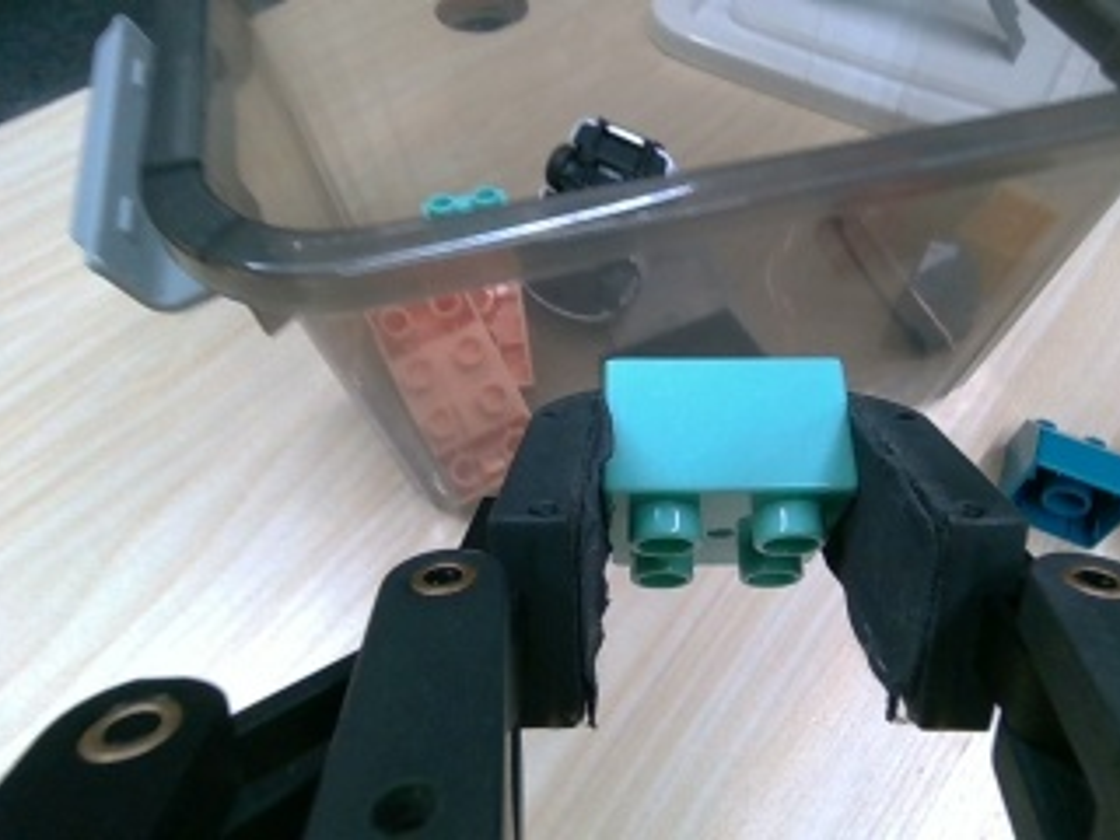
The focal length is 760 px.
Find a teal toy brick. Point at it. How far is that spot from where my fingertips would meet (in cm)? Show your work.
Where the fingertips would meet: at (721, 470), depth ≈ 11.4 cm
Teal toy brick: at (733, 481), depth ≈ 9.5 cm
Ahead = object depth - fingertip depth = 9.5 - 11.4 = -1.9 cm
Right of the fingertips ≈ 0.0 cm
Down from the fingertips ≈ 0.0 cm
Distance = √(ahead² + right² + down²) = √((-1.9)² + 0.0² + 0.0²) = 1.9 cm
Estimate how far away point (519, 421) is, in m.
0.190
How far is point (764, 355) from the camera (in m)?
0.200
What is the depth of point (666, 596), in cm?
22.4
